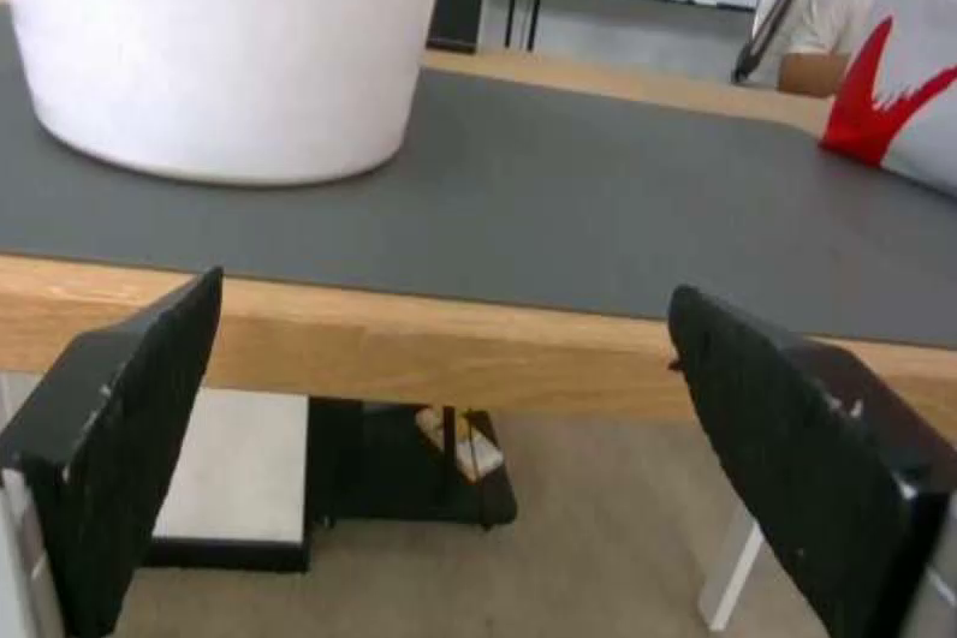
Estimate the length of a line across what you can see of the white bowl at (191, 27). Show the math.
Real size ≈ 18.3 cm
Edges: (15, 27), (427, 27)
Size in the image = 427 - 15 = 412 px
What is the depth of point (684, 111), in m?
0.592
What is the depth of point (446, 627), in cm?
110.3
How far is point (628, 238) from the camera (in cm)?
28.4
